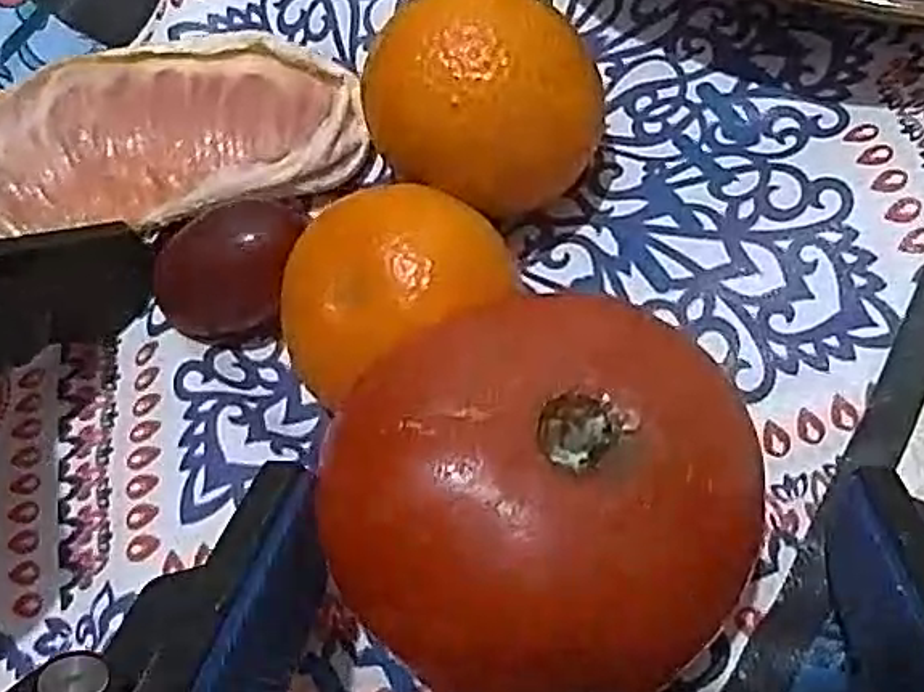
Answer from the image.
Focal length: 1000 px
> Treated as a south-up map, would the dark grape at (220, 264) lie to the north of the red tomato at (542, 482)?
No
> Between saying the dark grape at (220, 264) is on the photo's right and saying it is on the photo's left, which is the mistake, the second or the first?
The first
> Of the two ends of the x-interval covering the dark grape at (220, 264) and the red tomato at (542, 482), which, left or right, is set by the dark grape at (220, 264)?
Left
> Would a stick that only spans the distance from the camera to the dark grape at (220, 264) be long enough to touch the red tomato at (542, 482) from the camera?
Yes
